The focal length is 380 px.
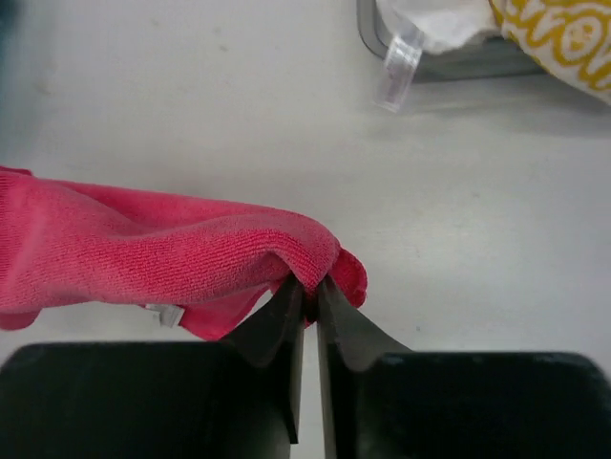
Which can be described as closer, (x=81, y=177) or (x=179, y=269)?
(x=179, y=269)

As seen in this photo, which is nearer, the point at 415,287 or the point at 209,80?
the point at 415,287

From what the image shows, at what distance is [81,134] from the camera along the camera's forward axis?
1.582ft

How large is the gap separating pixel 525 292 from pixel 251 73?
38.1 centimetres

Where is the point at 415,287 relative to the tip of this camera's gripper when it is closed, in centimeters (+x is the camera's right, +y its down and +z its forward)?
(10.5, 3.4, 23.0)

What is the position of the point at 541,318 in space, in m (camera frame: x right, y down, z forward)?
(0.217, 0.079, 0.353)

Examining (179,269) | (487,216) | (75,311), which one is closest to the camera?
(179,269)

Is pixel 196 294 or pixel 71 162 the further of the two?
pixel 71 162

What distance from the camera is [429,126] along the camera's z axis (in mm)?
395

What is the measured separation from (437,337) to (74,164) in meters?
0.482

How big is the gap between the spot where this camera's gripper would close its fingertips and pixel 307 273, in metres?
0.020

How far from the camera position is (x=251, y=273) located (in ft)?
0.464

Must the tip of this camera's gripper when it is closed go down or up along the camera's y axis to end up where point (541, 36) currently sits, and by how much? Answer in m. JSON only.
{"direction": "up", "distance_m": 0.167}

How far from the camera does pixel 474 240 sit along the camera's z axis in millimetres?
373

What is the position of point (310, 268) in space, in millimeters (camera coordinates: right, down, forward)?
(-1, 11, 130)

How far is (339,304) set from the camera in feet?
0.358

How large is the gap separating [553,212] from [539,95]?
0.121 m

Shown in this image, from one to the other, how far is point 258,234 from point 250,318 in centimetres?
4.7

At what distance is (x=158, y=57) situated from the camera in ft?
1.550

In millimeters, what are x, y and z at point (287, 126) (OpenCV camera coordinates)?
(-29, -123, 427)

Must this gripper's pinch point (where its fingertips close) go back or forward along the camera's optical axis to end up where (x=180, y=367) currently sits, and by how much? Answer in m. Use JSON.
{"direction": "back", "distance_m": 0.107}

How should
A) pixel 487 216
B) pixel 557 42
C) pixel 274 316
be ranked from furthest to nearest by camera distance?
1. pixel 487 216
2. pixel 557 42
3. pixel 274 316

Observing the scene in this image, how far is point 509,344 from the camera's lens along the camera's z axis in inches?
14.02

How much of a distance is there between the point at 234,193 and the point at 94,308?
0.727ft

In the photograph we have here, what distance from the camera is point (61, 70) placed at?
0.502m

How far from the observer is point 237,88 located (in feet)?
1.461

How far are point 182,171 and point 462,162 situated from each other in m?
0.315
